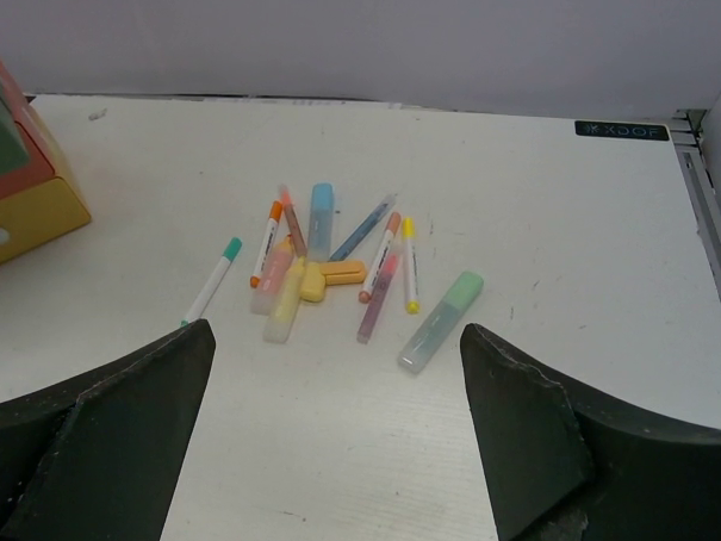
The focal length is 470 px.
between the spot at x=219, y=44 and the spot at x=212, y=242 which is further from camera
the spot at x=219, y=44
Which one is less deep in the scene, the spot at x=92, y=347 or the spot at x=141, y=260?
the spot at x=92, y=347
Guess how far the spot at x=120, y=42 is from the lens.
73.8 centimetres
